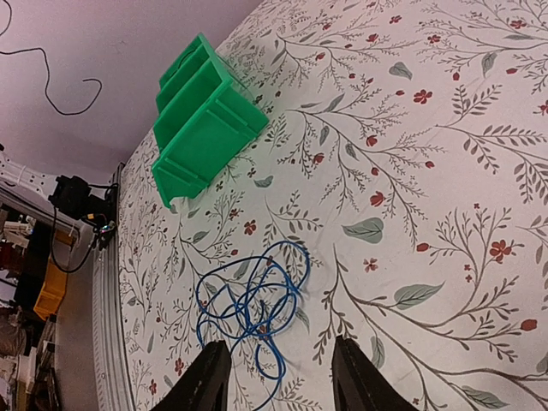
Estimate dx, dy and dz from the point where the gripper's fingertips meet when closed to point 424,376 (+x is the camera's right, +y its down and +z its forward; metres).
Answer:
(0.084, 0.047, 0.039)

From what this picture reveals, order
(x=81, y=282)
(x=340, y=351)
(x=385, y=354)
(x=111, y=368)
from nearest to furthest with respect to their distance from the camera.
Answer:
(x=340, y=351) → (x=385, y=354) → (x=111, y=368) → (x=81, y=282)

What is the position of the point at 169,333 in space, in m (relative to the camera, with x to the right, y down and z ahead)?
(-0.121, 0.149, 0.298)

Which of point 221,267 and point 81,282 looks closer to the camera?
point 221,267

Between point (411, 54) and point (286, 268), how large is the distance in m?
0.235

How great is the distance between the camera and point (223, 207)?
32.8cm

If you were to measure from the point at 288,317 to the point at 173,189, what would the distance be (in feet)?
0.739

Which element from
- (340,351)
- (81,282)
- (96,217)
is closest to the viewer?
(340,351)

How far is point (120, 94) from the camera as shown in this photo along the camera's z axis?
0.683 meters

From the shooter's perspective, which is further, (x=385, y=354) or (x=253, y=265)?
(x=253, y=265)

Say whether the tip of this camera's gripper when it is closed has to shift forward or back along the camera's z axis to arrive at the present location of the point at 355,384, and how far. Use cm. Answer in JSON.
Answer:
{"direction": "back", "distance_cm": 2.6}

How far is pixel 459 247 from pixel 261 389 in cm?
17.5

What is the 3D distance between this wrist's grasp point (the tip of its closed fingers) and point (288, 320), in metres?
0.116

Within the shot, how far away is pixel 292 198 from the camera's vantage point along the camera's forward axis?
0.265 m

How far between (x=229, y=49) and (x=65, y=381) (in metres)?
0.879

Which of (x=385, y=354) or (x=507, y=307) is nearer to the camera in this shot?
(x=507, y=307)

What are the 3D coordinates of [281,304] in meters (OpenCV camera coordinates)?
(0.005, 0.079, 0.221)

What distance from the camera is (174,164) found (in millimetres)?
322

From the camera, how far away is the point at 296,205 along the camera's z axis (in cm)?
25.7

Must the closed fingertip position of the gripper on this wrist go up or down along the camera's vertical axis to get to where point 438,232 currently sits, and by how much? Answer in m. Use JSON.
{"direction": "up", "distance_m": 0.034}

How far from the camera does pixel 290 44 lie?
409 mm

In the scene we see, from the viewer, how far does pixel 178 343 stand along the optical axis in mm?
280

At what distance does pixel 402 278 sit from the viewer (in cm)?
17.0

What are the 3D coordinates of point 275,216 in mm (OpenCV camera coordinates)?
(0, 12, 268)

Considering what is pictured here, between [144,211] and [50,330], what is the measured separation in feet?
2.210

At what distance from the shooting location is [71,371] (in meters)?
0.475

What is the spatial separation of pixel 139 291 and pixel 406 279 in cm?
36.7
